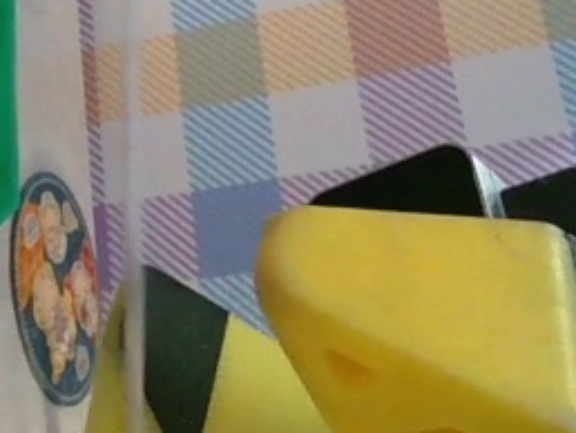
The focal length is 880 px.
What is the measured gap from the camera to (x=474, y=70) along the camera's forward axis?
862 millimetres

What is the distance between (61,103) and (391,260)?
0.676 meters

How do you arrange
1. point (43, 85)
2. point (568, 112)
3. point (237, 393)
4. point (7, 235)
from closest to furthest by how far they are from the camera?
1. point (237, 393)
2. point (7, 235)
3. point (43, 85)
4. point (568, 112)

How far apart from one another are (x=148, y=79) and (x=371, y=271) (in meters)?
0.828

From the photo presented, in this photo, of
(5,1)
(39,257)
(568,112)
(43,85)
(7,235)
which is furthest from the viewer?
(568,112)

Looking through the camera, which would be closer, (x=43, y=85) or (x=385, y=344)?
(x=385, y=344)

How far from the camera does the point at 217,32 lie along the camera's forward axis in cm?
90.5

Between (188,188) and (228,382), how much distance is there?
0.749 m

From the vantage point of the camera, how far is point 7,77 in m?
0.431

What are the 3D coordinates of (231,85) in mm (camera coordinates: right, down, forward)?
(-59, -132, 890)

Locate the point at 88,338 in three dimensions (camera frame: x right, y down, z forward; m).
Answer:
(-0.165, 0.101, 0.715)

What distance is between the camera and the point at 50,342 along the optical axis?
0.633 meters

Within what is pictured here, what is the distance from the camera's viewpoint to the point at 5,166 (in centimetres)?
41.7

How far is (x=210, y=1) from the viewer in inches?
35.95

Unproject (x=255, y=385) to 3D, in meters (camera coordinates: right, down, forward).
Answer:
(-0.005, 0.025, 0.133)

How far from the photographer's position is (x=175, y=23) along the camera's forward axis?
0.912m

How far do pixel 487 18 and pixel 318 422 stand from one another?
2.568 feet

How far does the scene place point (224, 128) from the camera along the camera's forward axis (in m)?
0.879

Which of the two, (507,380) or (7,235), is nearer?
(507,380)

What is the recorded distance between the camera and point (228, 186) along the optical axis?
86.5 centimetres

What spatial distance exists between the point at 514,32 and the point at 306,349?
81.6cm

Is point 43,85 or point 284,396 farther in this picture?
point 43,85

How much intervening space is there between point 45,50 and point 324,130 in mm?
286
